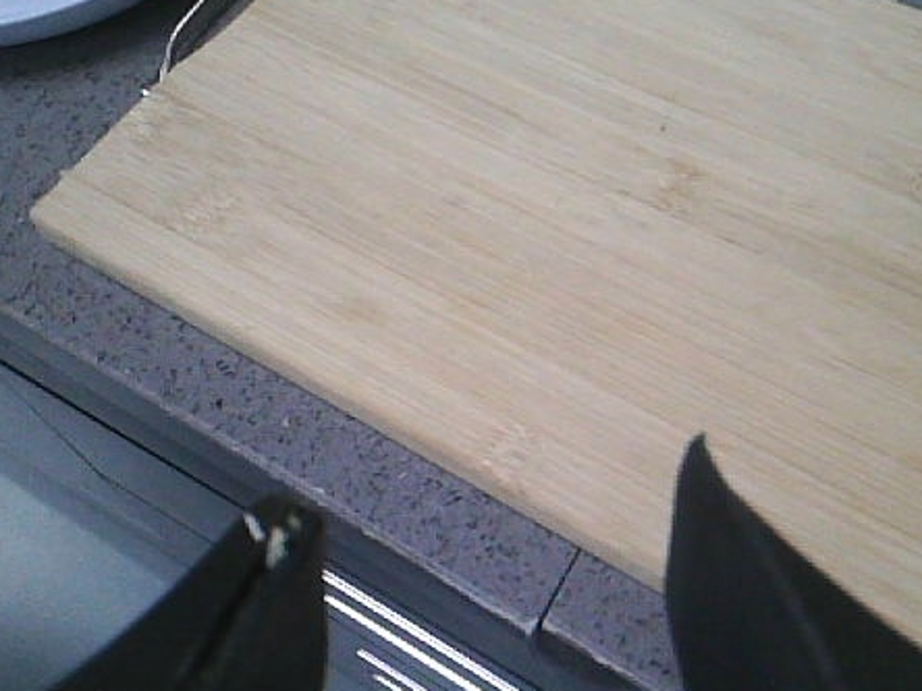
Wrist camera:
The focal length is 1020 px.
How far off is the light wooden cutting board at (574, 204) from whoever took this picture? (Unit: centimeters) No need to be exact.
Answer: 34 centimetres
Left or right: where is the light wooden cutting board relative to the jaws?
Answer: right
